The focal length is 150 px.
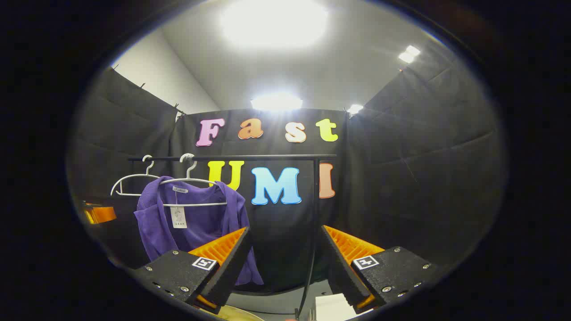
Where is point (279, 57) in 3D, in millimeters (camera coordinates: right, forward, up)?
(-114, 1667, 1891)

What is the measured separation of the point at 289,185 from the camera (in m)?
1.027

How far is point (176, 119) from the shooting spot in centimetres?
118.9

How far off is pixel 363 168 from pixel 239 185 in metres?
0.940

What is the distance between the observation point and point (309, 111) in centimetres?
126.0

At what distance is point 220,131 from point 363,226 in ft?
4.878

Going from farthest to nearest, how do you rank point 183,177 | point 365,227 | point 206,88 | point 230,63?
point 206,88 > point 230,63 > point 183,177 > point 365,227

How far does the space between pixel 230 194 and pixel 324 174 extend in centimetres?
74.3

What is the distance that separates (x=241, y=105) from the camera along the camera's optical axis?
3058 millimetres

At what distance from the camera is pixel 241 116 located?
4.086 feet

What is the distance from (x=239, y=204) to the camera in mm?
485

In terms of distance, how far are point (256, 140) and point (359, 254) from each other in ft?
3.845

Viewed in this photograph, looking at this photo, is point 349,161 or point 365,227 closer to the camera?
point 365,227

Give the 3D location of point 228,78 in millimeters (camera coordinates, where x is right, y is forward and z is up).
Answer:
(-1074, 2074, 1812)

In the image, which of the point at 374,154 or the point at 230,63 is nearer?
the point at 374,154

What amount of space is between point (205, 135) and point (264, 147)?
1.983 feet

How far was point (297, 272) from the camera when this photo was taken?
0.812 m

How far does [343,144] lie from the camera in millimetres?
1132

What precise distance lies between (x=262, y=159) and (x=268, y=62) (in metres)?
2.314

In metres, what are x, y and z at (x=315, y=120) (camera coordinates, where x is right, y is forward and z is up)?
(0.263, 1.220, 0.442)

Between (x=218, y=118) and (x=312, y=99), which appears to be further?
(x=312, y=99)

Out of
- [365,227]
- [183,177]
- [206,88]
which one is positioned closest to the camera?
[365,227]

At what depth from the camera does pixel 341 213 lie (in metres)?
0.986
